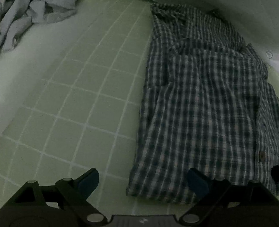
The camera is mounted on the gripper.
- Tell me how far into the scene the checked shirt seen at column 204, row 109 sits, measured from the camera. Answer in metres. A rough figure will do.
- 0.19 metres
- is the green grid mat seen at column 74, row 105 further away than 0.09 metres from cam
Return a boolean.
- True
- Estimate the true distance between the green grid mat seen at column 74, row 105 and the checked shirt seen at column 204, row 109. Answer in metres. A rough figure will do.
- 0.16 metres
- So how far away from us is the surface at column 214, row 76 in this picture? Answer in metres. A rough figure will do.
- 0.21 metres
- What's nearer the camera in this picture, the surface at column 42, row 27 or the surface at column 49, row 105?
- The surface at column 49, row 105
